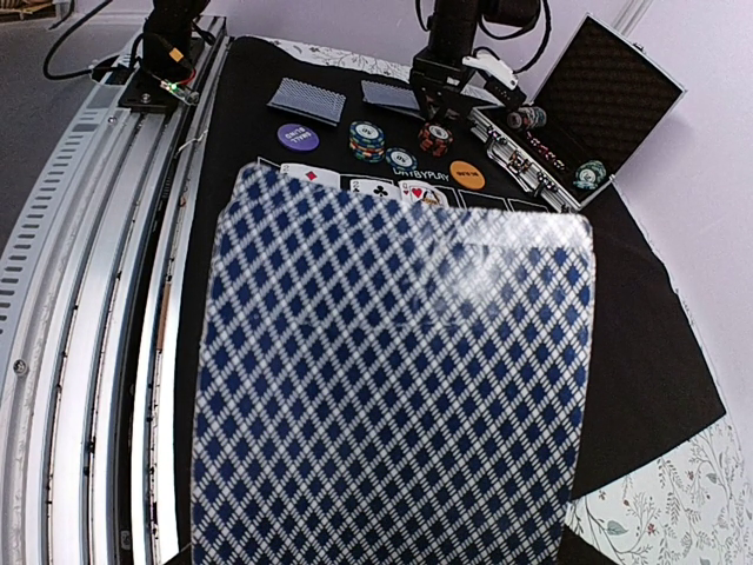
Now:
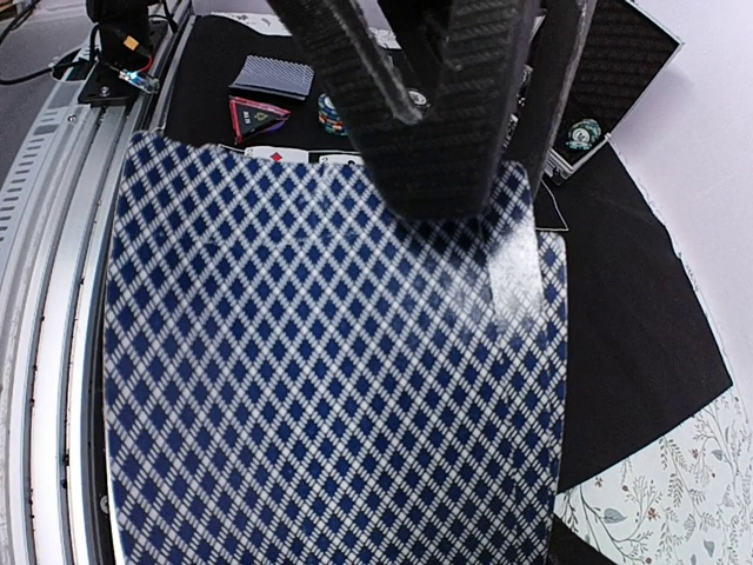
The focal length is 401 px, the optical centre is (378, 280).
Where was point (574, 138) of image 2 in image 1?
[581, 178]
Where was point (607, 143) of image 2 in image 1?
[611, 184]
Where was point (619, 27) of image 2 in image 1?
[626, 74]
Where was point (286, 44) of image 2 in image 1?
[318, 71]
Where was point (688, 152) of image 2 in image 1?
[687, 194]
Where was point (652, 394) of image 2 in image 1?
[650, 417]
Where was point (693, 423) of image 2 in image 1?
[689, 446]
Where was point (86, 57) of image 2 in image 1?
[125, 63]
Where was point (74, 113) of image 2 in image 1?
[114, 115]
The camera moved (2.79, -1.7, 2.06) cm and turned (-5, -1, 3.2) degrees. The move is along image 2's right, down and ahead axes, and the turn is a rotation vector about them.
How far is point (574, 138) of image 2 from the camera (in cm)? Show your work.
Same point in image 1: (581, 178)
Lens distortion: too large to triangulate
Depth by eye ≈ 51.9 cm
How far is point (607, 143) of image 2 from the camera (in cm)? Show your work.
Same point in image 1: (611, 184)
Lens distortion: too large to triangulate
Depth by eye ≈ 61.1 cm
